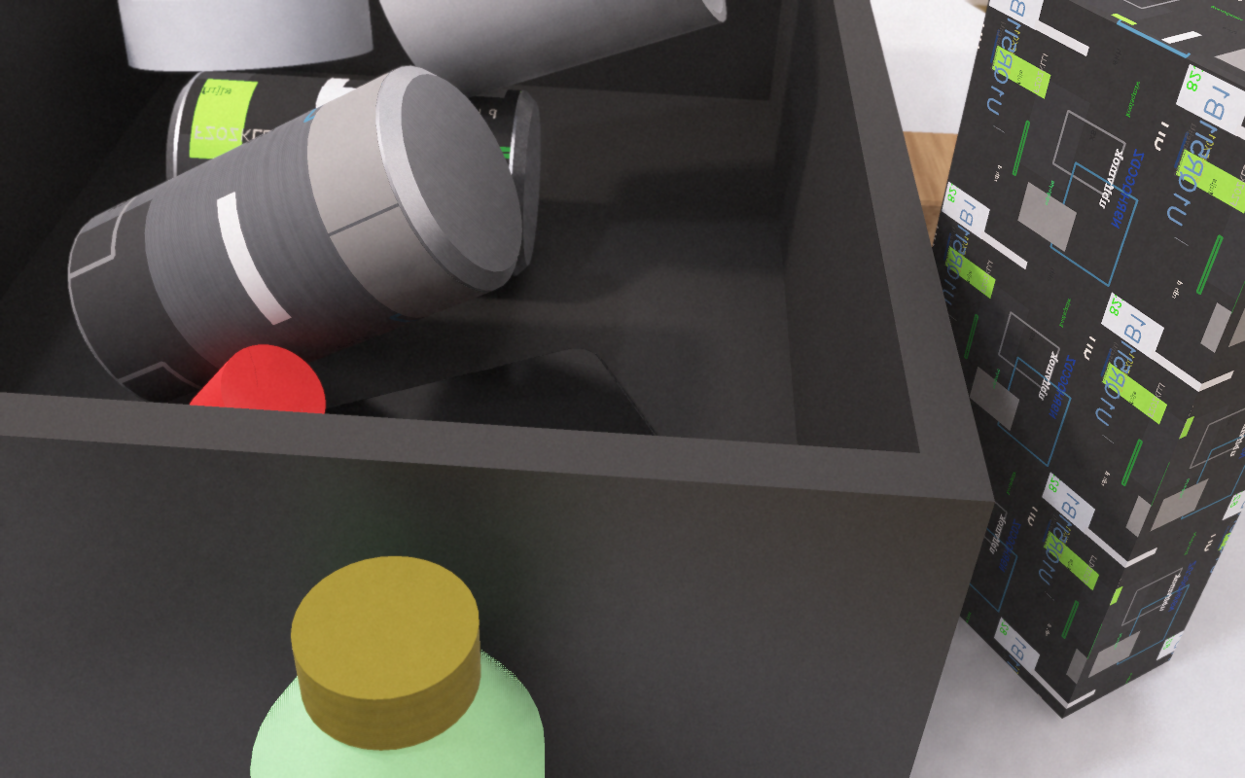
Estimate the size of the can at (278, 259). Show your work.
Actual size ≈ 13.2 cm
Edges: (91, 349), (502, 152)
Size in pixels = √((502 - 91)² + (349 - 152)²) = 456 px
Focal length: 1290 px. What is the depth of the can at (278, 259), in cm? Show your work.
Depth = focal length × actual size / size in pixels = 1290 × 13.2 / 456 = 37.3 cm
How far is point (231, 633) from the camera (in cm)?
25.5
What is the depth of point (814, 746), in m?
0.268
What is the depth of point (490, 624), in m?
0.249
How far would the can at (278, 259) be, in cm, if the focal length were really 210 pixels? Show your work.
Depth = focal length × actual size / size in pixels = 210 × 13.2 / 456 = 6.1 cm
